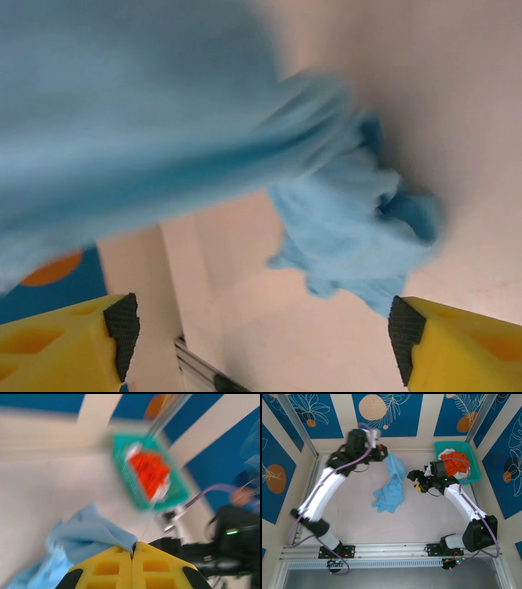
Q1. From this vantage point, how far off is the blurred blue shirt near (350,212)?
[A] 22.6 cm [B] 12.1 cm
A1. A

Q2. i need the depth for the surface at (330,208)
[A] 44.3 cm [B] 84.3 cm [C] 160.4 cm [D] 23.3 cm
A2. D

Q3. At what distance from the camera does the surface at (505,190) appear?
[A] 14.5 cm [B] 30.3 cm [C] 20.9 cm [D] 10.0 cm
A3. C

Q4. Find the depth of the surface at (509,112).
[A] 20.1 cm [B] 47.5 cm [C] 13.1 cm [D] 30.9 cm
A4. A

Q5. From the camera, how far is the surface at (417,339)?
[A] 7.9 cm [B] 14.1 cm
A5. A

